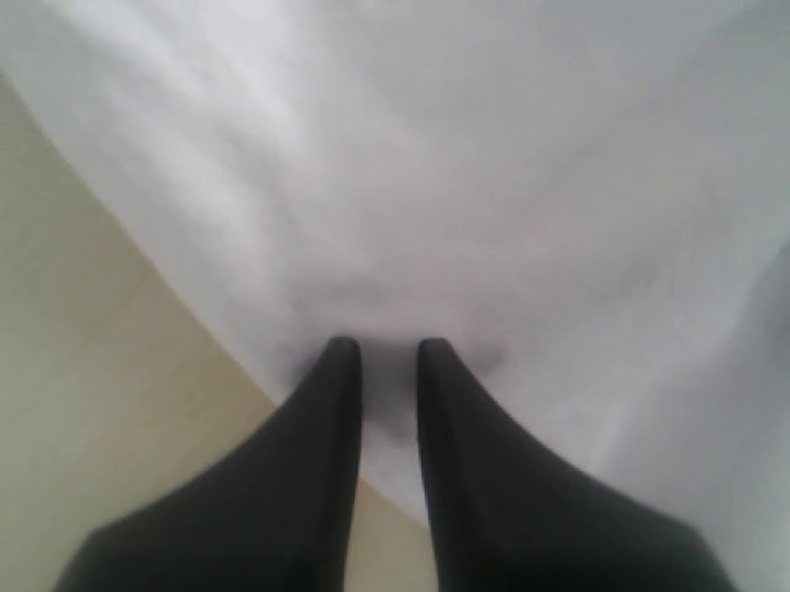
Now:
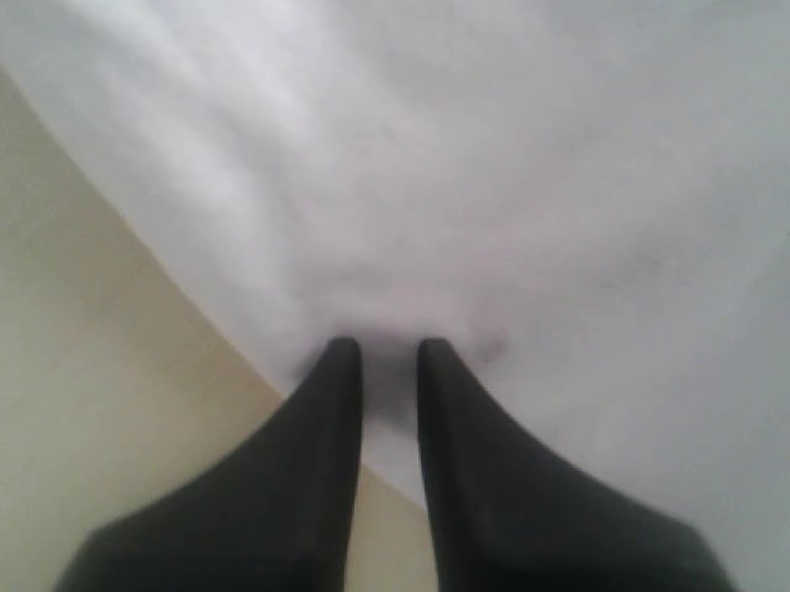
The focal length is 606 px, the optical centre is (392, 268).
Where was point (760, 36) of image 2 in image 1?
[755, 54]
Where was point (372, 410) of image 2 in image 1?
[370, 416]
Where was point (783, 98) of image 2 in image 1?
[777, 114]
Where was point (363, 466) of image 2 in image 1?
[362, 477]
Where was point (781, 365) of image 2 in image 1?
[777, 377]
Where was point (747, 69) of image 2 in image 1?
[742, 86]
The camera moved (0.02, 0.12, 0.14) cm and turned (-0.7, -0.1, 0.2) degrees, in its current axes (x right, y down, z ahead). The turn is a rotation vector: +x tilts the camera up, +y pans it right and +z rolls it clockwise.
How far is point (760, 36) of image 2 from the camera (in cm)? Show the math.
Same point in image 1: (755, 54)
Lens distortion: small
With the camera's turn undone = (755, 54) rotated by (0.7, 0.1, -0.2) degrees = (757, 44)
Parallax in y = 44 - 36 = 8 px, too small to triangulate
Depth by eye ≈ 12.5 cm
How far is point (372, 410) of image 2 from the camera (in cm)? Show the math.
Same point in image 1: (370, 416)
Lens distortion: small
With the camera's turn undone = (370, 416) rotated by (0.7, 0.1, -0.2) degrees = (372, 408)
Parallax in y = 408 - 410 = -2 px, too small to triangulate
Depth by eye ≈ 13.9 cm
